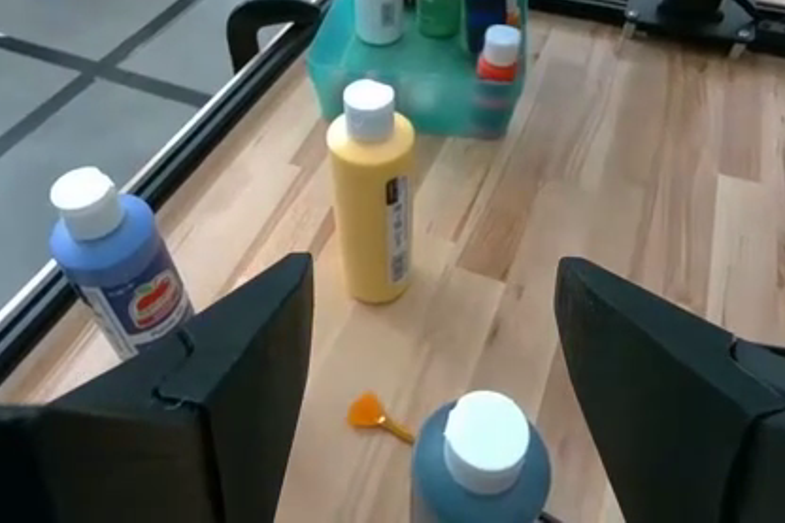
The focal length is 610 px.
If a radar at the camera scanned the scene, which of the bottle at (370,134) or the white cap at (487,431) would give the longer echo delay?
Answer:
the bottle
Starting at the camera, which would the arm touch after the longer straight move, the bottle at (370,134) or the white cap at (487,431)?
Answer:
the bottle
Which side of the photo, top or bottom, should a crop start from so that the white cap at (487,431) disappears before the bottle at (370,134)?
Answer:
bottom
